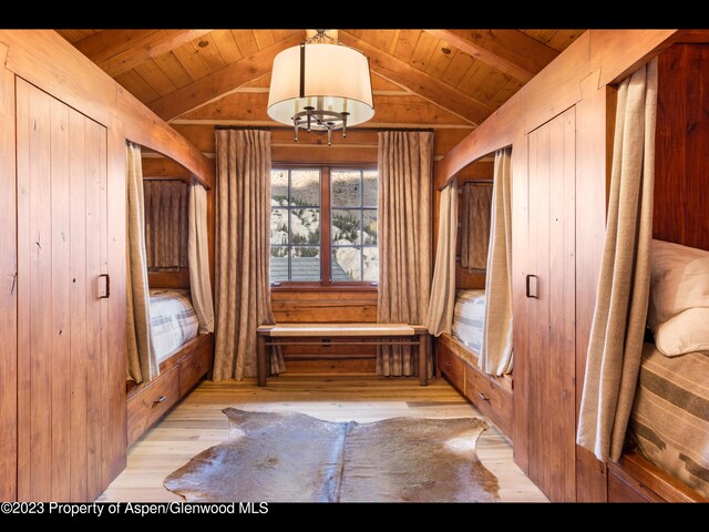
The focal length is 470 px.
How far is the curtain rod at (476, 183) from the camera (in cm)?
483.6
